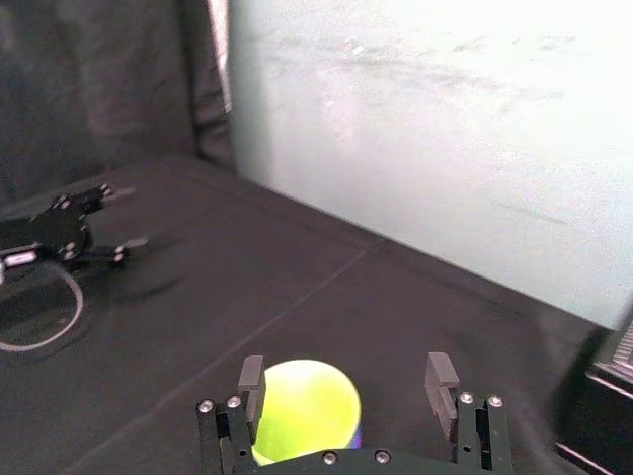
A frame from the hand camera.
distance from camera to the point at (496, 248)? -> ~0.71 meters
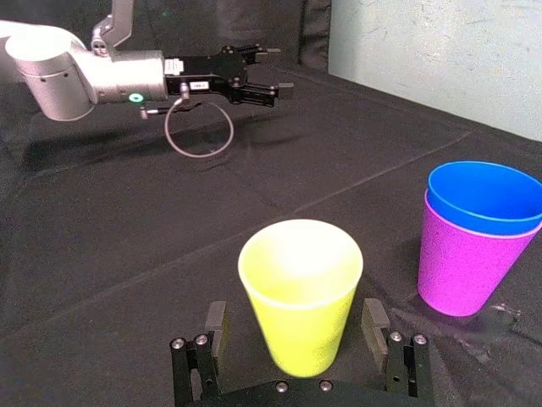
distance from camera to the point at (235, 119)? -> ~0.56 meters
